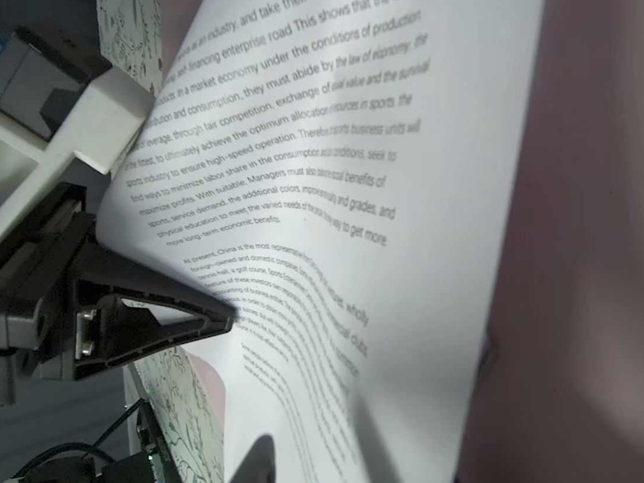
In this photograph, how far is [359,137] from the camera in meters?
0.098

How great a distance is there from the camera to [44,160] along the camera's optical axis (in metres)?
0.150

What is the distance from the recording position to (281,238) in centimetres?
15.6

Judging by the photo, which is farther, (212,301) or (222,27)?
(212,301)

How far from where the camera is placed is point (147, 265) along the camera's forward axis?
20.0 centimetres

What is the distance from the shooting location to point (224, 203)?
16.9cm

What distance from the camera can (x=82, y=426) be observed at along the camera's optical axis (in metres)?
0.761

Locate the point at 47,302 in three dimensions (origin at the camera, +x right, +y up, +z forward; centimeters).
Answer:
(-10.7, -2.2, 16.3)

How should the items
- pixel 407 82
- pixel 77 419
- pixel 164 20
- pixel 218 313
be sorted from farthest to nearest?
pixel 77 419 → pixel 164 20 → pixel 218 313 → pixel 407 82

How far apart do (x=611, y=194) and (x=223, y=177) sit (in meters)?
0.131

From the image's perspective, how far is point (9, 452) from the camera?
70.3 centimetres

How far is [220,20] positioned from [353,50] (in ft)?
0.197

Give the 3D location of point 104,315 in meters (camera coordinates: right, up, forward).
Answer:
(-0.104, -0.033, 0.198)

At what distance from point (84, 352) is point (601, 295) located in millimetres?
209

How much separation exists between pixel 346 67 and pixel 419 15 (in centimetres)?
2.7

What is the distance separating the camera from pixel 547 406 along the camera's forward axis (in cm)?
9.2

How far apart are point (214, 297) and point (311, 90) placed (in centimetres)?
12.8

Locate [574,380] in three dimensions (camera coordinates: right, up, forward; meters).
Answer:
(0.057, -0.029, 0.086)

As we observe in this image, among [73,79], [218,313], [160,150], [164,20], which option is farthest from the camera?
[164,20]

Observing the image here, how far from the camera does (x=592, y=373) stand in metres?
0.083

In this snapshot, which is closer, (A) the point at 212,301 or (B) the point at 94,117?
(B) the point at 94,117

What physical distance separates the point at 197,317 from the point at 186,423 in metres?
0.230

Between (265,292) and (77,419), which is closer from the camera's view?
(265,292)
